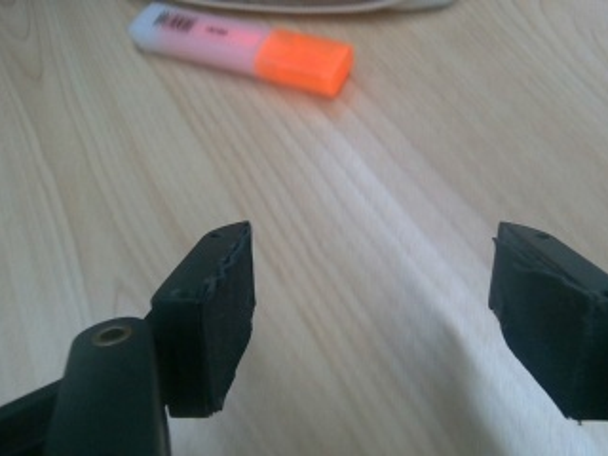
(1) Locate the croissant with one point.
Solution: I don't see any croissant in this image.
